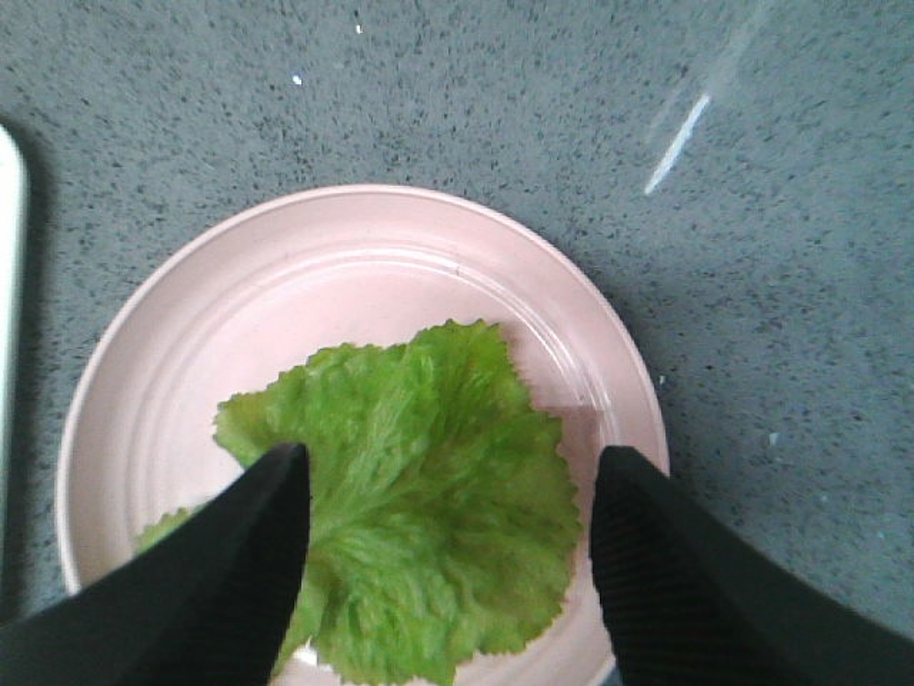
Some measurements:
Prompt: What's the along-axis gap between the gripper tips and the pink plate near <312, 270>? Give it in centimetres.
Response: 15.5cm more.

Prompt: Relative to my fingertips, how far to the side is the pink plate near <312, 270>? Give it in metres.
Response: Should be 0.053m to the left.

